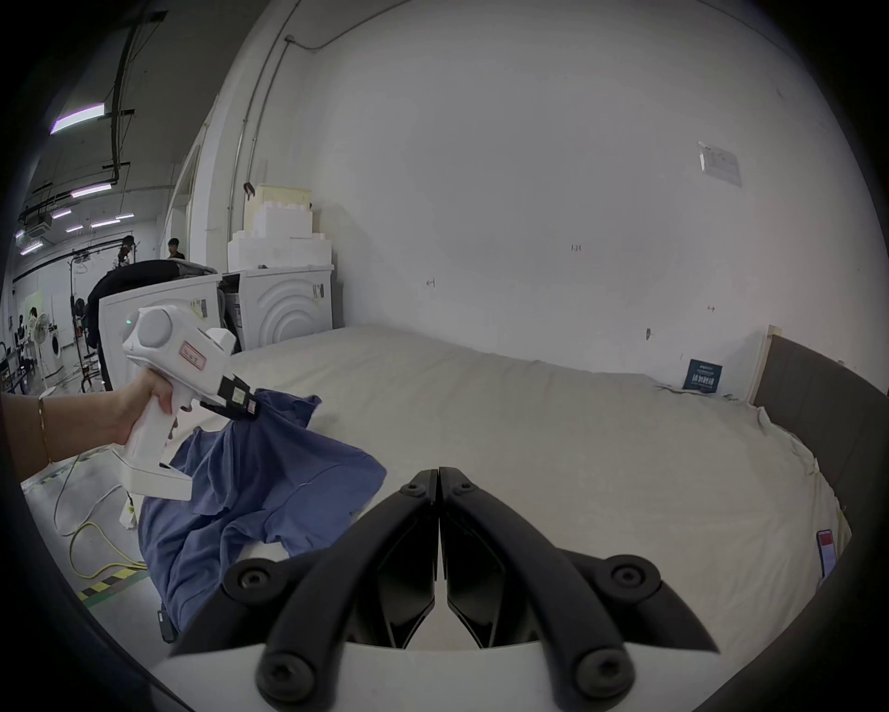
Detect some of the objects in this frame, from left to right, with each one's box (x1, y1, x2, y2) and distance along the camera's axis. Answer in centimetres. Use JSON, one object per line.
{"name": "white washing machine", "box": [225, 265, 333, 350], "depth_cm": 103.0}
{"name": "white foam block", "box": [228, 237, 332, 271], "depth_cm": 94.9}
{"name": "white foam block", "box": [253, 203, 312, 239], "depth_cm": 98.2}

